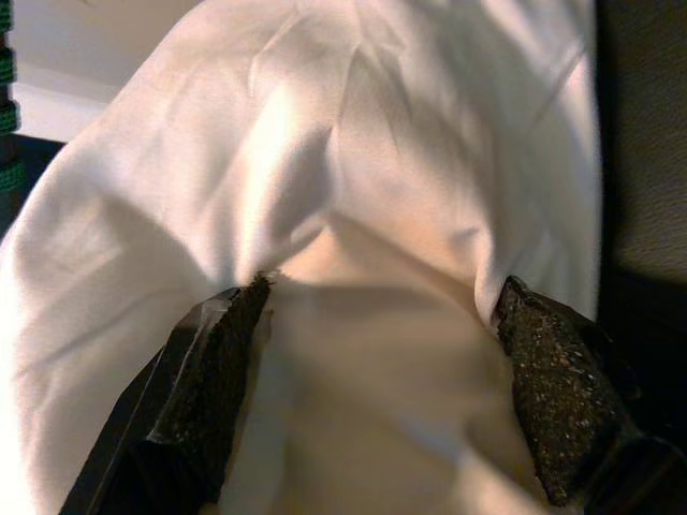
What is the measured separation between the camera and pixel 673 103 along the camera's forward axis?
0.12 meters

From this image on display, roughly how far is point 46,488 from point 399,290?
80mm

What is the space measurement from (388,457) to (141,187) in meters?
0.08

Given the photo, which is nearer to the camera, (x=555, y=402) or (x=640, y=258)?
(x=555, y=402)

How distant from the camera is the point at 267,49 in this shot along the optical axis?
0.359ft

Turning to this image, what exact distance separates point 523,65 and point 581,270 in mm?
60

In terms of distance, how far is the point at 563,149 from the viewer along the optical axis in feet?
0.39

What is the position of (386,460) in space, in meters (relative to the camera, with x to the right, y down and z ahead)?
(0.009, 0.044, 0.089)

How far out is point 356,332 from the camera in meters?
0.10

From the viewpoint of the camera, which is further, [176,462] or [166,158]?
[166,158]

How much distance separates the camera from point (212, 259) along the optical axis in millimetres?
104

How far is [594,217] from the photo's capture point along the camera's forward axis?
0.393ft

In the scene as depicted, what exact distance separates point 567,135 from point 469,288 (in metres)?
0.05

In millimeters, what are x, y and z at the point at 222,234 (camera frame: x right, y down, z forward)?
(-29, -4, 104)

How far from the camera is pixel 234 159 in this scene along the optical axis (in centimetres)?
10.2

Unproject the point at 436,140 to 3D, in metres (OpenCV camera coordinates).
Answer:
(0.022, -0.026, 0.101)

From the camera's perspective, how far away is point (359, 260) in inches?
4.13

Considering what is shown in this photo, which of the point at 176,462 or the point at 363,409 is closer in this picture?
the point at 176,462

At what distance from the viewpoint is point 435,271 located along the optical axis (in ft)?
0.35

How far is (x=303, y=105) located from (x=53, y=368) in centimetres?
7.7
